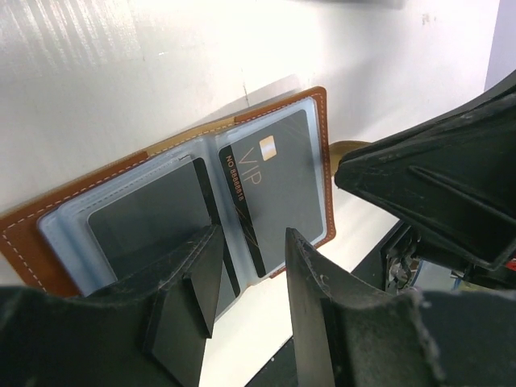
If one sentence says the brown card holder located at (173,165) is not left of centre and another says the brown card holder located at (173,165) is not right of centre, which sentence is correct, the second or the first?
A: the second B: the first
A: the second

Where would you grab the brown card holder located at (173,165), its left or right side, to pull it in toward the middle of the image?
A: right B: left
A: right

